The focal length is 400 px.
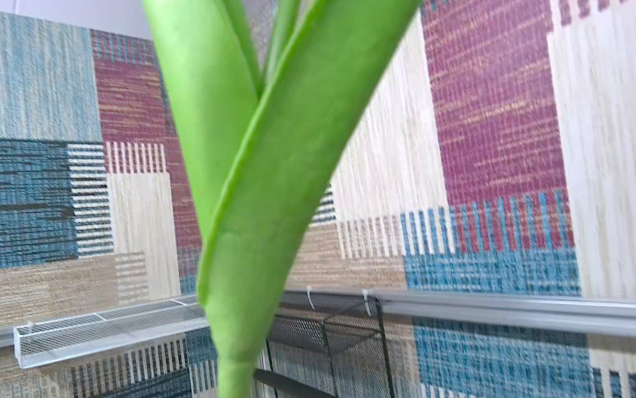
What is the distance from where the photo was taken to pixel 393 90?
2.137ft

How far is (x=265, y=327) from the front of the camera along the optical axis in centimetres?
8.3

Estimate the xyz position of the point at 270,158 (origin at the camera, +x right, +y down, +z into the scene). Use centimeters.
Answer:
(-0.9, -0.7, 7.4)

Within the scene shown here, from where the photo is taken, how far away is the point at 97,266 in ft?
2.367

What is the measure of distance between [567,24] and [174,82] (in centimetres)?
53.0

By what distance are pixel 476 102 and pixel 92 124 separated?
0.665m

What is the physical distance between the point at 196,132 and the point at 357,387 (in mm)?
732

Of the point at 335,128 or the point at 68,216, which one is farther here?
the point at 68,216

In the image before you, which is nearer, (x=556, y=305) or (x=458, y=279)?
(x=556, y=305)

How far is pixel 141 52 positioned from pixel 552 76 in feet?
2.417

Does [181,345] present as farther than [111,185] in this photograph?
Yes

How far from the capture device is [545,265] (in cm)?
53.5

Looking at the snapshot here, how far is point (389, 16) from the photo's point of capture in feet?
0.241

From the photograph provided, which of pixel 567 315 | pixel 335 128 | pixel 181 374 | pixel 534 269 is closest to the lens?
pixel 335 128

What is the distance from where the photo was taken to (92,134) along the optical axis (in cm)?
75.1

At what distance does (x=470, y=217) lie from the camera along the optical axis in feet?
1.931

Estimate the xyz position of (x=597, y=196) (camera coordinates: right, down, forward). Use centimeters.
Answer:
(28.3, 0.2, 49.9)

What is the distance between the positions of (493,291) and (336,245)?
26.2 centimetres

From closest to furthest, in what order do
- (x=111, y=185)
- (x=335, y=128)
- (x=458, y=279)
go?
(x=335, y=128), (x=458, y=279), (x=111, y=185)

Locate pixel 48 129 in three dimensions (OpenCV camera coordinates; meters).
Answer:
(-0.509, -0.127, 0.691)

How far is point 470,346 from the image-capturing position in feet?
1.968

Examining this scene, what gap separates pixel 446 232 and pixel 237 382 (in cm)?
56.3

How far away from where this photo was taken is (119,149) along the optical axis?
78.6 cm
